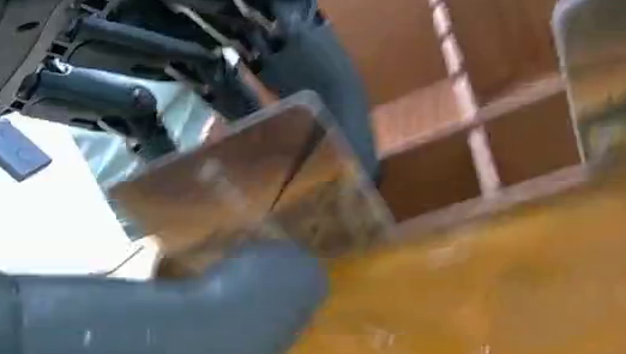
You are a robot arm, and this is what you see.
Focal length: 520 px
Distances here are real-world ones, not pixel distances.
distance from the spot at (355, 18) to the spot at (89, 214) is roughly 53.3 cm
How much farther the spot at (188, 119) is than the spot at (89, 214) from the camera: 35.4 cm.
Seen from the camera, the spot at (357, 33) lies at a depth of 30.6 cm.
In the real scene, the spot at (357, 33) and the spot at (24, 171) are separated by 42.2 cm, point to point.
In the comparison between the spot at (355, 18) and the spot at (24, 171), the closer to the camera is the spot at (355, 18).
